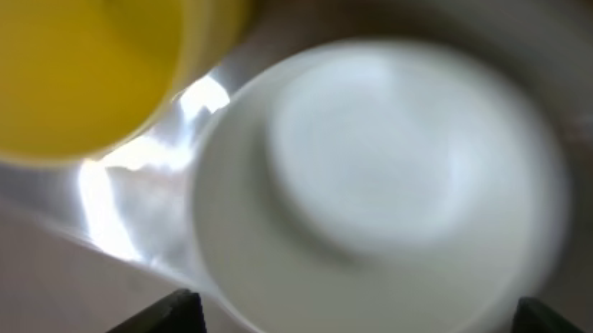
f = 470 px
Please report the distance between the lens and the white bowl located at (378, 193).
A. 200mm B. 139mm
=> A
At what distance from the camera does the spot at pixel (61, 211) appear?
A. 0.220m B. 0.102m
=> A
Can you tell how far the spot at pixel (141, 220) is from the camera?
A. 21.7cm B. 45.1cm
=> A
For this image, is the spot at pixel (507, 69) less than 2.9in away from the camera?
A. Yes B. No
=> B
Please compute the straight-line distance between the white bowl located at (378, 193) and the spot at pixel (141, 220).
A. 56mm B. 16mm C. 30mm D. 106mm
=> D
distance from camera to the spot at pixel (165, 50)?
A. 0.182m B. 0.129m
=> A
